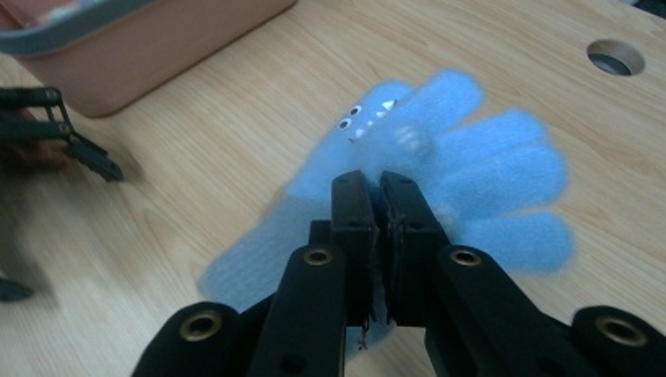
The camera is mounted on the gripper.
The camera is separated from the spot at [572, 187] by 25.9 cm.
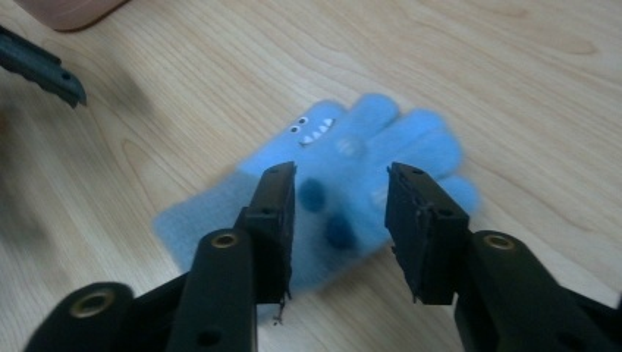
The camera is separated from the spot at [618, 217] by 14.3 cm.
